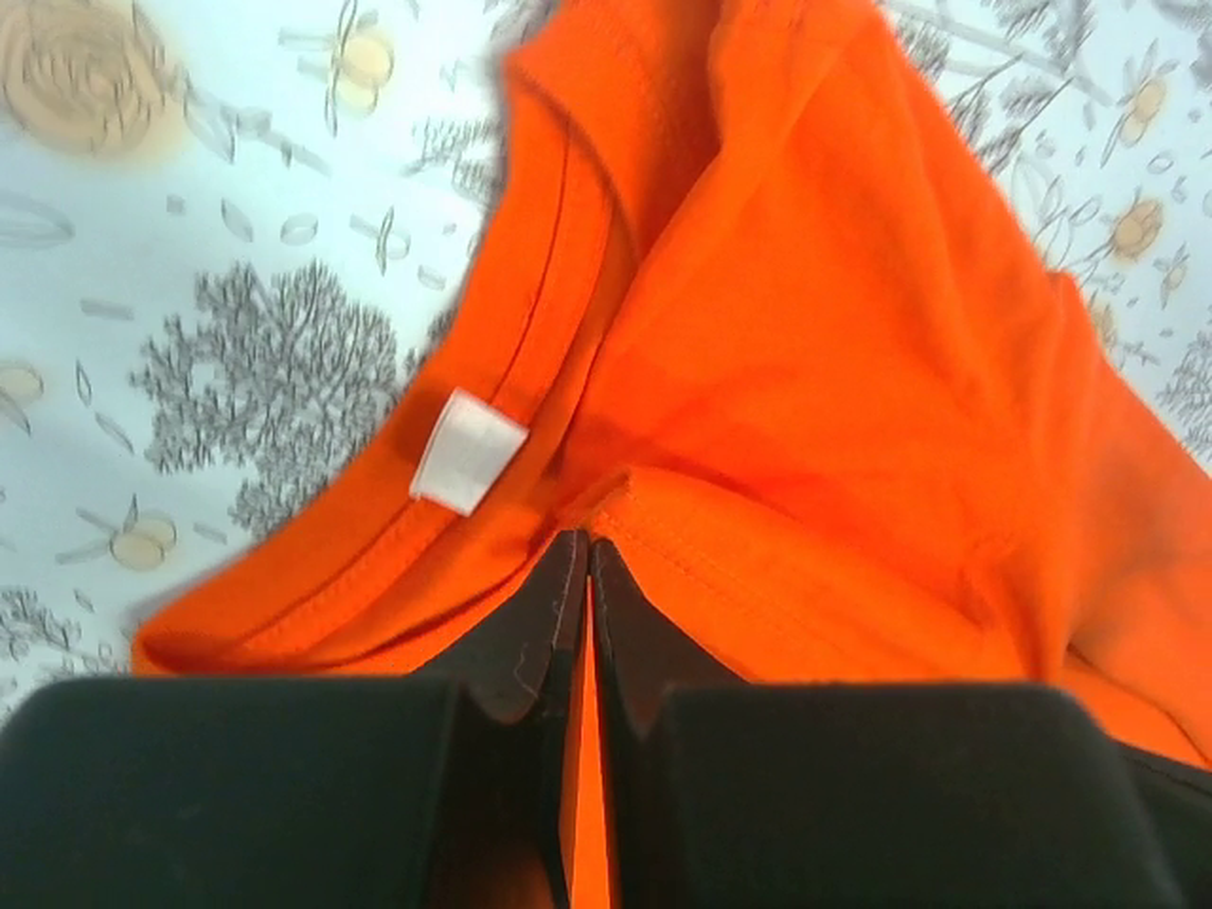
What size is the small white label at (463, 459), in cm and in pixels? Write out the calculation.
True size: about 2.6 cm
Edge pixels: (439, 503), (492, 409)
Apparent size = sqrt((492 - 439)^2 + (503 - 409)^2) = 108 px
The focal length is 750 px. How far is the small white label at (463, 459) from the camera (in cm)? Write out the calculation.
Distance = focal length * true size / apparent size = 750 * 2.6 / 108 = 18.1 cm
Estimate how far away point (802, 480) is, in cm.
20.8
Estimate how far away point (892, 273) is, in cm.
18.9
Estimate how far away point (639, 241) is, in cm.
17.3
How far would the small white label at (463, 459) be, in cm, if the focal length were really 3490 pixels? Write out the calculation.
Distance = focal length * true size / apparent size = 3490 * 2.6 / 108 = 84.0 cm
